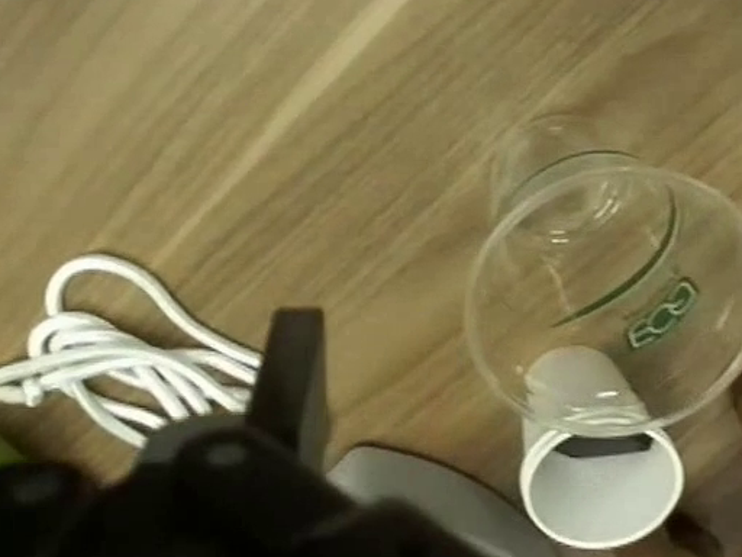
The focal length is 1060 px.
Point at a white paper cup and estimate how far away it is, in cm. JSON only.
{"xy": [605, 493], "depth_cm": 42.3}
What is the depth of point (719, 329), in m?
0.357
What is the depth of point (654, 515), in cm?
42.4
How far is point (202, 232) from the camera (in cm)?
43.6
